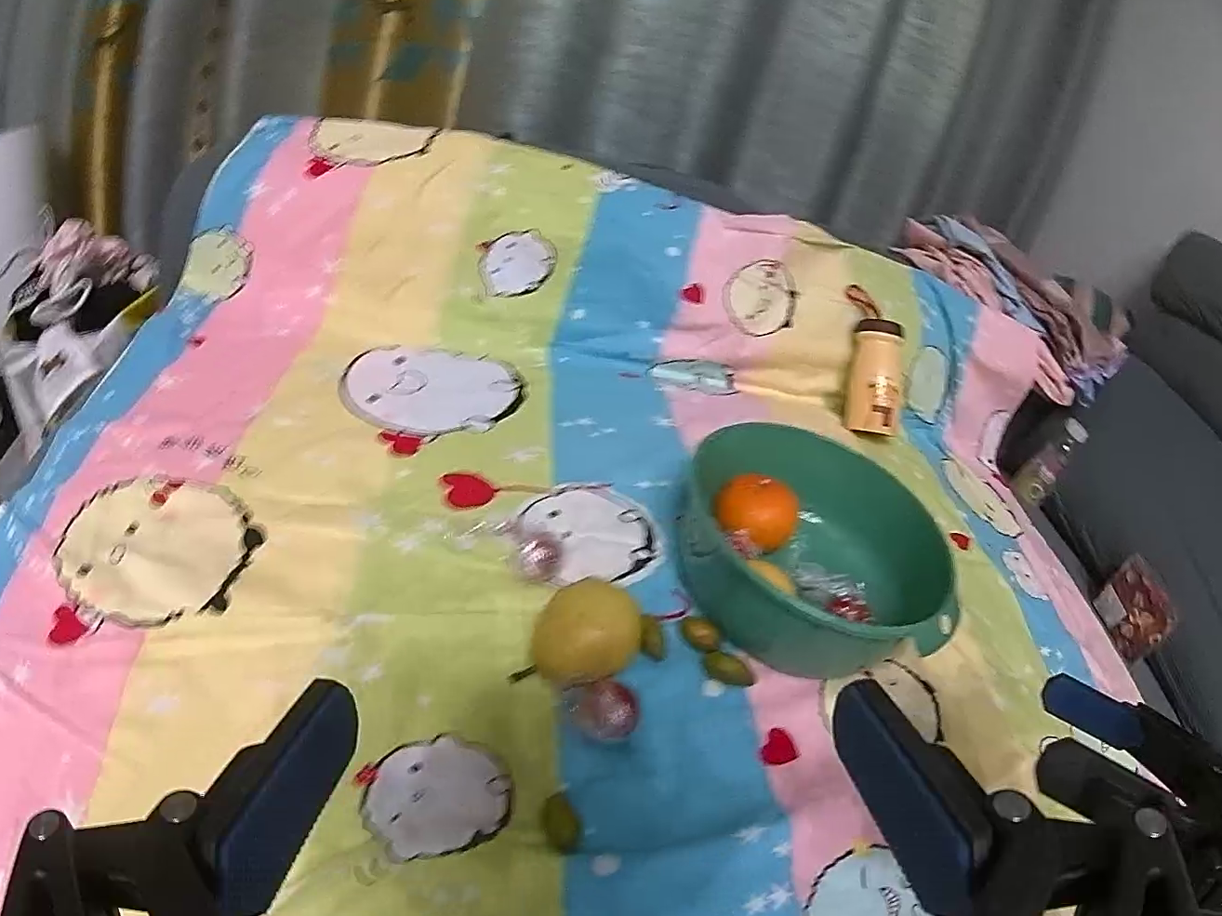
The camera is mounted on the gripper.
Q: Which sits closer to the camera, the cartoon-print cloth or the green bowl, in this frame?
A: the green bowl
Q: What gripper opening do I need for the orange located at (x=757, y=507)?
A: 6.2 centimeters
